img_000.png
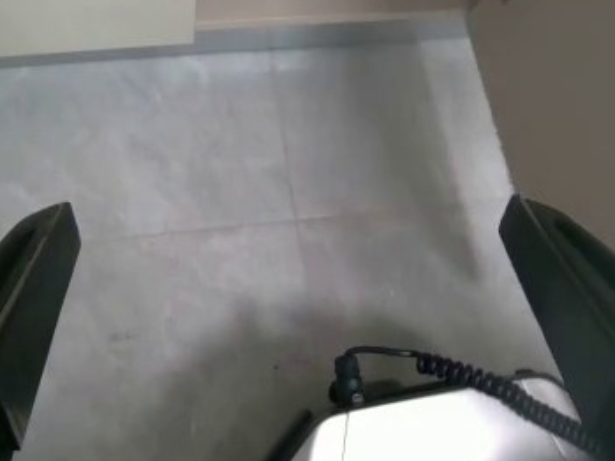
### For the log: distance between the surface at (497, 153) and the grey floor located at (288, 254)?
35.9cm.

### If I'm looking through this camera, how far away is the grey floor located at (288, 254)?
78.7cm.

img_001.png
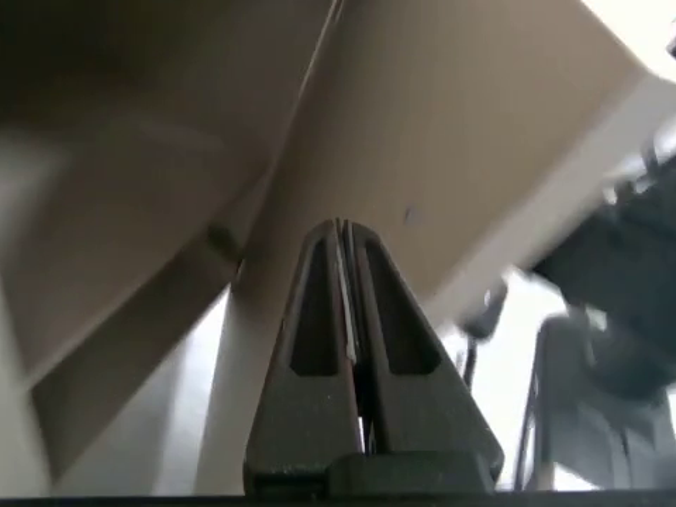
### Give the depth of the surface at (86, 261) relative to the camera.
38.4cm.

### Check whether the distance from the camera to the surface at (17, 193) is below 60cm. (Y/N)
Y.

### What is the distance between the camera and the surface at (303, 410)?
7.2cm.

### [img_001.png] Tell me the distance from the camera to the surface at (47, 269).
36.1cm.

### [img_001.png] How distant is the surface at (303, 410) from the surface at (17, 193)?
43.0cm.

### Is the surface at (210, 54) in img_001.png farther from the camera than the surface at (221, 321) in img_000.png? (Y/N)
N.

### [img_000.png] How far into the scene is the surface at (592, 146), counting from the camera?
64.6cm.

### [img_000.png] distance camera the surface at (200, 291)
74.7cm.

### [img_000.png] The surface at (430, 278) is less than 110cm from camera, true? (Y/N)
Y.

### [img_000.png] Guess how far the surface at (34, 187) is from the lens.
73.1cm.

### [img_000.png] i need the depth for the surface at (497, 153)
89.5cm.

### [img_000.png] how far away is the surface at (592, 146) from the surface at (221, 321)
47.4cm.

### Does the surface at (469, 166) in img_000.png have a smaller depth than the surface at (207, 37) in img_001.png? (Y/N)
N.

